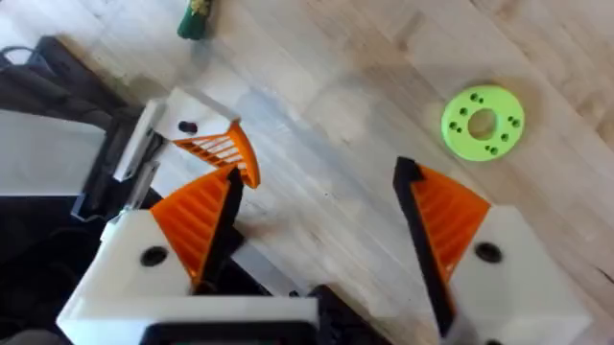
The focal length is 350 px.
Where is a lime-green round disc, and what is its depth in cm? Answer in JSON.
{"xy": [483, 97], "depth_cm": 40.7}
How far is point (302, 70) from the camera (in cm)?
44.0
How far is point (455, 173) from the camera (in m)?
0.445
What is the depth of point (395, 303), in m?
0.492
